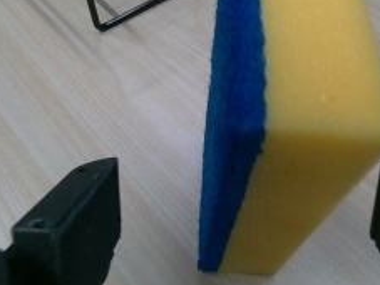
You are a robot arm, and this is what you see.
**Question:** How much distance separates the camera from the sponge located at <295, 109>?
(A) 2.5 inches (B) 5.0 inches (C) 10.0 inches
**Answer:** A

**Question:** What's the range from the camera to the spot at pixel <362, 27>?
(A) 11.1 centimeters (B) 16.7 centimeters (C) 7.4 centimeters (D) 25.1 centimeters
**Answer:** C

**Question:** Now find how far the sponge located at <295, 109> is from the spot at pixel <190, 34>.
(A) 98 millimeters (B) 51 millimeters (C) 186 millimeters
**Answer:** C

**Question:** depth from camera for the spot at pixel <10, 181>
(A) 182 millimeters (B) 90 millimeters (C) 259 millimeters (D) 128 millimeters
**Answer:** A

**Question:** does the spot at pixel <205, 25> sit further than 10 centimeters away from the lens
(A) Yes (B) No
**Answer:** A

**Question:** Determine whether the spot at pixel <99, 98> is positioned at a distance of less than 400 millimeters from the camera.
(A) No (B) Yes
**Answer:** B

